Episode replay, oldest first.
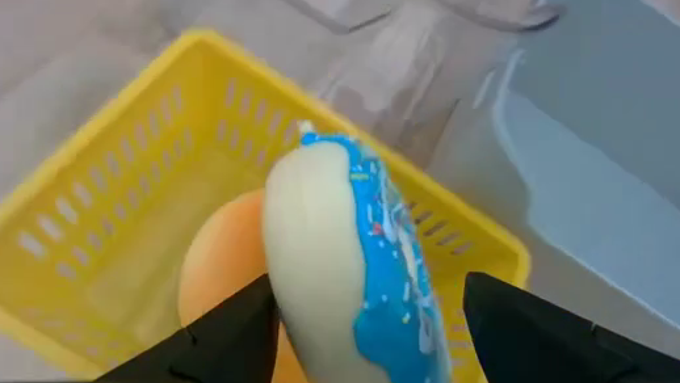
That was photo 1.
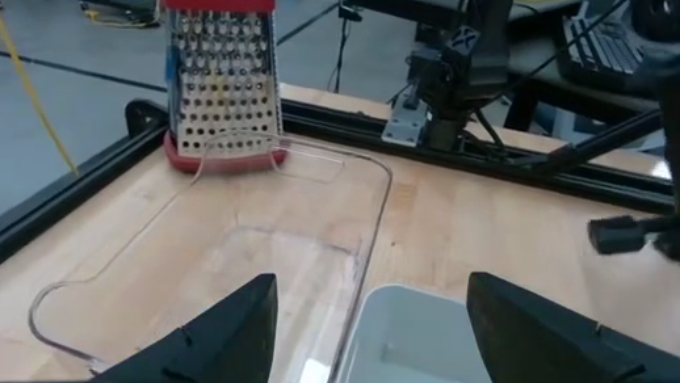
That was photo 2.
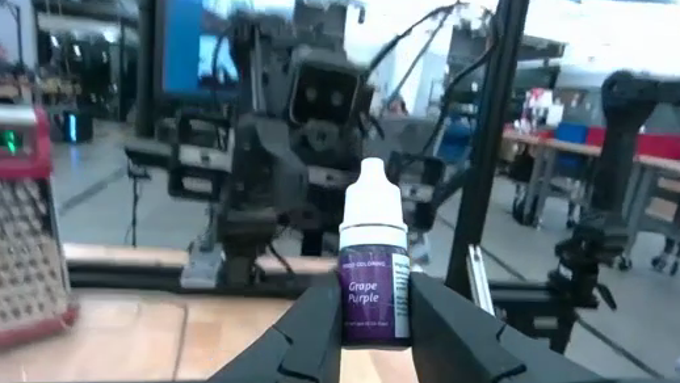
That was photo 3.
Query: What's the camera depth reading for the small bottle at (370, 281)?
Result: About 96mm.
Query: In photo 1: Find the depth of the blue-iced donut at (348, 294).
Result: About 81mm.
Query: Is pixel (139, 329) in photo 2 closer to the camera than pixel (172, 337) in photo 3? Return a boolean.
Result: True
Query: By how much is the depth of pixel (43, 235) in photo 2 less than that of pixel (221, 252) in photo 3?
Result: 325mm.
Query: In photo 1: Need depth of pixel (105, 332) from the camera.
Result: About 157mm.
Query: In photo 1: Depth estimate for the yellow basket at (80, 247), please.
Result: About 147mm.
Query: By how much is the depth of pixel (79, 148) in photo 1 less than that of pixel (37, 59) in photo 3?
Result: 4509mm.
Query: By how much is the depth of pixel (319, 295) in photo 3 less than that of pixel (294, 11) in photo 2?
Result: 4134mm.
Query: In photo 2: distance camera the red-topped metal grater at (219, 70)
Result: About 465mm.
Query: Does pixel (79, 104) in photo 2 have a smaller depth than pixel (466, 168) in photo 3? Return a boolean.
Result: False
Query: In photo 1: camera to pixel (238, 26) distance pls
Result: About 234mm.
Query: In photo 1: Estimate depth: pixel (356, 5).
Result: About 268mm.
